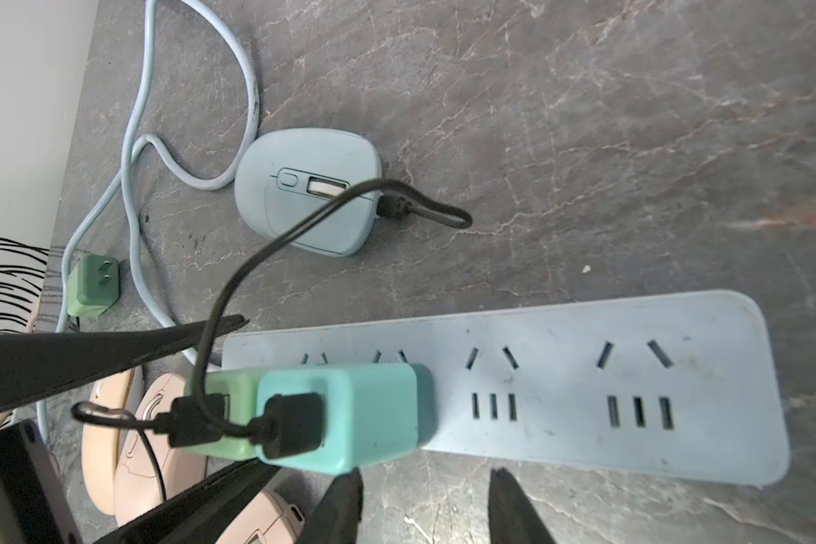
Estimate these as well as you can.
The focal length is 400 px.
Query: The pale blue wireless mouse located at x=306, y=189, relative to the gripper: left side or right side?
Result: left
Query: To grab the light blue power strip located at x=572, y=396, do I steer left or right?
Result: right
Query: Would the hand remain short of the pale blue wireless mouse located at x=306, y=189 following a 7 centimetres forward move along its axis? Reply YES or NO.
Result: YES
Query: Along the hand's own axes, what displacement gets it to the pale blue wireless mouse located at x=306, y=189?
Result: left: 5.7 centimetres, up: 3.3 centimetres and forward: 12.2 centimetres
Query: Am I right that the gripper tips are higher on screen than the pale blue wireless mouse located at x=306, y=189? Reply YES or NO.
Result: NO
